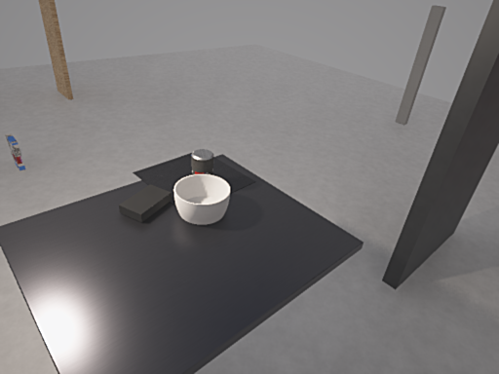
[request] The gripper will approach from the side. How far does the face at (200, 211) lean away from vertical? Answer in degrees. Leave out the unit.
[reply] 5
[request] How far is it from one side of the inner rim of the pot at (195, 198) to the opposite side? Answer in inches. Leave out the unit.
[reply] 5.8
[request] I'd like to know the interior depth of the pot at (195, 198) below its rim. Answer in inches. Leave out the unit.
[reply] 2.8
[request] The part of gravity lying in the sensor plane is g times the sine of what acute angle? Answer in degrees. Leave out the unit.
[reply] 58
